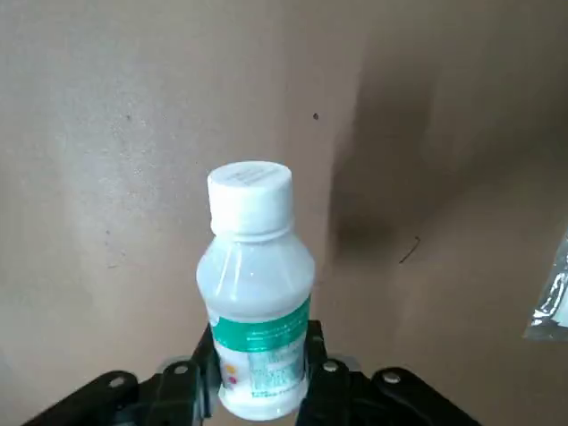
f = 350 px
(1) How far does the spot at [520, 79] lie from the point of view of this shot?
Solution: Approximately 15.8 cm.
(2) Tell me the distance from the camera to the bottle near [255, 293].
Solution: Approximately 11.1 cm.
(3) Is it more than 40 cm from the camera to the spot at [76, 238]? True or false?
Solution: False.
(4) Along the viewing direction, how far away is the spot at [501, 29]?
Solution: Approximately 15.0 cm.
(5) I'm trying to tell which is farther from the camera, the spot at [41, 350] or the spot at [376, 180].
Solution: The spot at [41, 350].
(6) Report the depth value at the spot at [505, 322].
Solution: Approximately 22.0 cm.
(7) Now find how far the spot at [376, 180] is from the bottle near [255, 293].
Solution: Approximately 10.7 cm.
